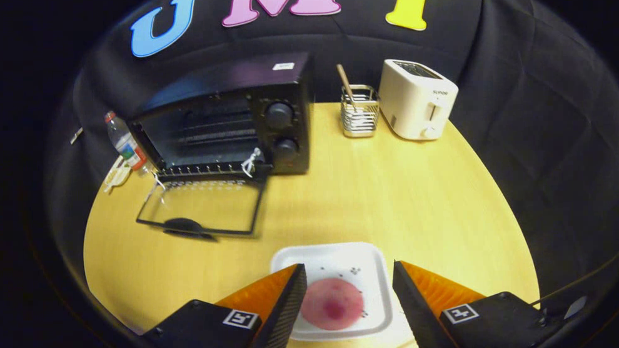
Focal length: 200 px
farther one between the food located at (332, 304) and the white toaster located at (416, 99): The white toaster
the desk located at (381, 200) range from camera: 0.328 metres
the desk located at (381, 200) → the white toaster located at (416, 99) length: 0.247 metres
the utensil holder located at (359, 112) depth from viewpoint: 0.418 metres
foreground pick, the white tray located at (374, 263) vs the surface at (328, 91): The white tray located at (374, 263)
straight-line distance the utensil holder located at (359, 112) to the surface at (464, 201): 0.314 metres
the surface at (200, 105) observed depth: 0.244 metres
the surface at (375, 33) range from camera: 0.446 metres
